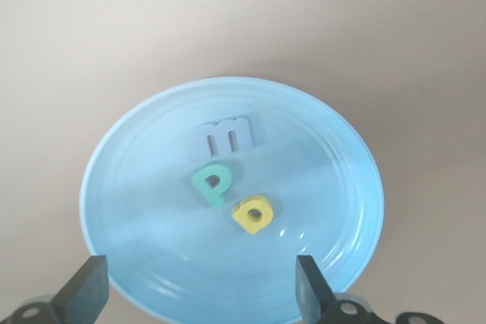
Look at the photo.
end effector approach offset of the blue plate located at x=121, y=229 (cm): 5.9
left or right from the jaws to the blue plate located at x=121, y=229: left
